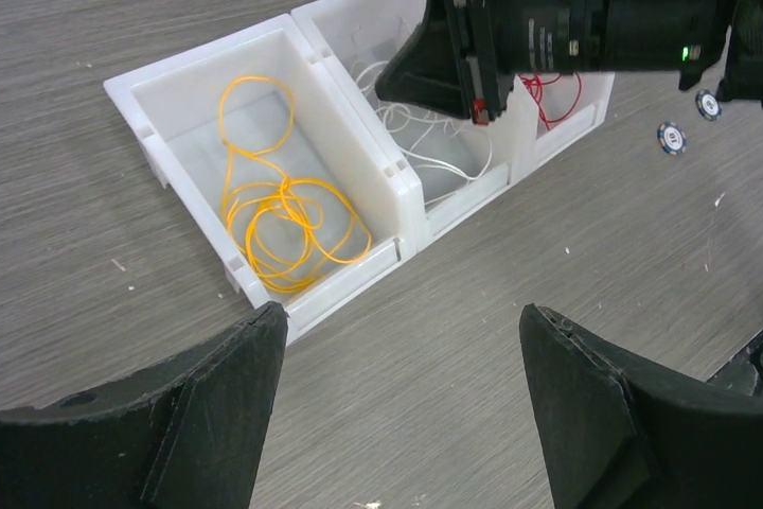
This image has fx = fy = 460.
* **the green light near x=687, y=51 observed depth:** 8.8 inches
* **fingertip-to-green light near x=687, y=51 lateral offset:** right: 5.3 inches
